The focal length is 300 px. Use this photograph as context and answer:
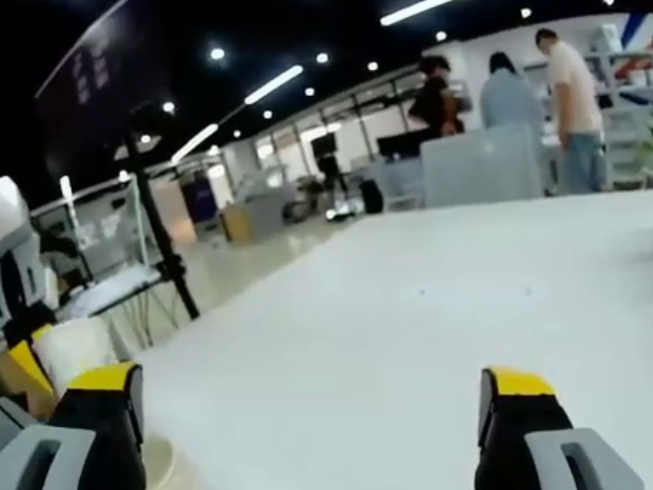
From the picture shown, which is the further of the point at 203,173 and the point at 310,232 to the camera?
the point at 203,173

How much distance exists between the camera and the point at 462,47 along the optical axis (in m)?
4.036

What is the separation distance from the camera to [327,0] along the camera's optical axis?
9.235 ft

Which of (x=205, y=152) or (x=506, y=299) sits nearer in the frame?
(x=506, y=299)

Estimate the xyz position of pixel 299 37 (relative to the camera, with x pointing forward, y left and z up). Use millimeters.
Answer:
(3571, 343, 2941)

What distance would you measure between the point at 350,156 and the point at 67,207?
629.8 cm

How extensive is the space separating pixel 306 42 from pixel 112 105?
414.7 cm

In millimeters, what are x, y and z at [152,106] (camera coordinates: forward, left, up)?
(564, 399, 321)

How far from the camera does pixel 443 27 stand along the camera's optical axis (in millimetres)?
3829

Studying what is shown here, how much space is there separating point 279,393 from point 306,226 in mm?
5354

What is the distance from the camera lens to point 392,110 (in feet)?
18.909

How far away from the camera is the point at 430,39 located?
4.215 metres

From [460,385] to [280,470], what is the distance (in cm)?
22.3

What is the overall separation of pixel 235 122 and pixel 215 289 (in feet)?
12.215

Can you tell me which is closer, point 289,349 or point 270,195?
point 289,349

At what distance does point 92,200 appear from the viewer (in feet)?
16.261

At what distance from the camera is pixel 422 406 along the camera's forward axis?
29.7cm

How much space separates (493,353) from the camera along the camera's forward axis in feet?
1.089

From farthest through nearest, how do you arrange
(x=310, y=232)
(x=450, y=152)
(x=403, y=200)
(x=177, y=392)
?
1. (x=310, y=232)
2. (x=403, y=200)
3. (x=450, y=152)
4. (x=177, y=392)

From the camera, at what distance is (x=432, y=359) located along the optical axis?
0.368 meters

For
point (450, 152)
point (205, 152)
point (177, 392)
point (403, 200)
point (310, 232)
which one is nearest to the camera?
point (177, 392)

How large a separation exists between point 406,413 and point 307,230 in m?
5.103

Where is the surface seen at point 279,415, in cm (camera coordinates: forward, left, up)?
(34.4, 5.8, -22.0)
